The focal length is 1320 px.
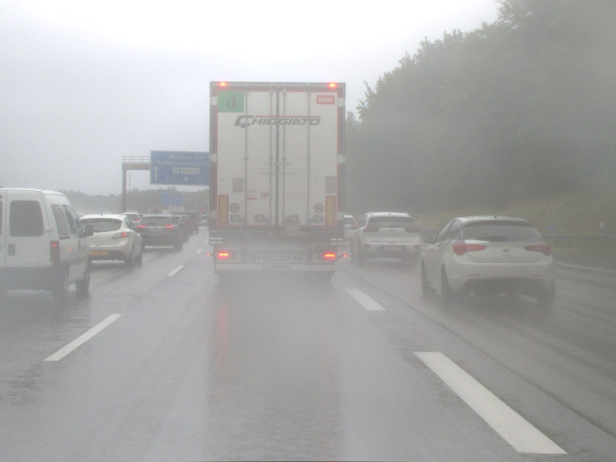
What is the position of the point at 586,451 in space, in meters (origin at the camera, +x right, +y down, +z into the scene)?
(1.80, 1.42, 8.57)

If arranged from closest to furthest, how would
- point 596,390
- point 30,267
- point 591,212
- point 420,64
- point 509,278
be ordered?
point 596,390 → point 509,278 → point 30,267 → point 420,64 → point 591,212

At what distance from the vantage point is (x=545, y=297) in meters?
19.9

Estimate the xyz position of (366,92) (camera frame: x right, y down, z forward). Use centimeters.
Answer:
(111, -261, 2498)

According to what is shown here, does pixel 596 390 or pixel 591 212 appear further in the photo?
pixel 591 212

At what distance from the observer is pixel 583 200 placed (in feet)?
211

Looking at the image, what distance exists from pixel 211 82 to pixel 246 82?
0.65 m

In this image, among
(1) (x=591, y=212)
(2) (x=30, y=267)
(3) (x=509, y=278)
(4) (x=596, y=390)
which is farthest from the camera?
(1) (x=591, y=212)

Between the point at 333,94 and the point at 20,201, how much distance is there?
22.1 feet

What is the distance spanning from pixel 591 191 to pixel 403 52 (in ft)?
135

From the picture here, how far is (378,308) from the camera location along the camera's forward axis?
2067cm

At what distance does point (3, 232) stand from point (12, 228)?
0.17 m

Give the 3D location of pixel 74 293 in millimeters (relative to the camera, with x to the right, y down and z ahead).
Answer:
(-3782, 1016, 21336)

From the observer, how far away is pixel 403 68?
24891 millimetres

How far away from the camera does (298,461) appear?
980 inches

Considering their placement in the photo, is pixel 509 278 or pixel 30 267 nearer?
pixel 509 278

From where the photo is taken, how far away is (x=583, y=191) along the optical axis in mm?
64293

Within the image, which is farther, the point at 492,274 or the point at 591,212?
the point at 591,212

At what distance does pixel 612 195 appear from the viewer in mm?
67941

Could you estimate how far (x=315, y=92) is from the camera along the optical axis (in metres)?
25.0

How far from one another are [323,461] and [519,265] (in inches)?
271

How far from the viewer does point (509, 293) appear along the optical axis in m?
19.9

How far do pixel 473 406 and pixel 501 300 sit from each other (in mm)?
9928
